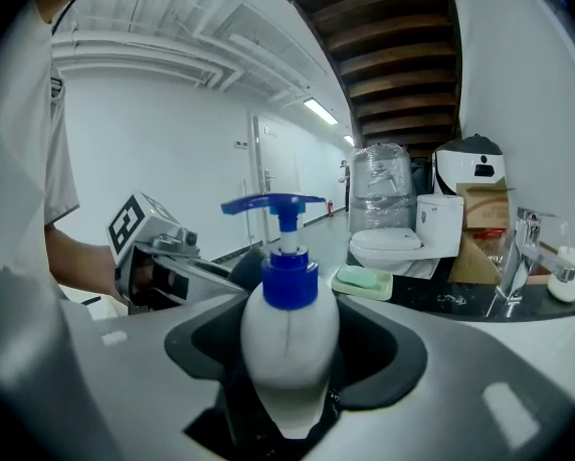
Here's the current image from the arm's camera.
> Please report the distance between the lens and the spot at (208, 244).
The spot at (208, 244) sits about 5.4 ft away.
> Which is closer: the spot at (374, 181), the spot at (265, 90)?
Looks like the spot at (374, 181).
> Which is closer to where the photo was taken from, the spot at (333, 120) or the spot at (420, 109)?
Should be the spot at (420, 109).
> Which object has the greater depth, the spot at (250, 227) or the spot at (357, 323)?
Probably the spot at (250, 227).
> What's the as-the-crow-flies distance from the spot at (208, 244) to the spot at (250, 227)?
2.0 ft or so.
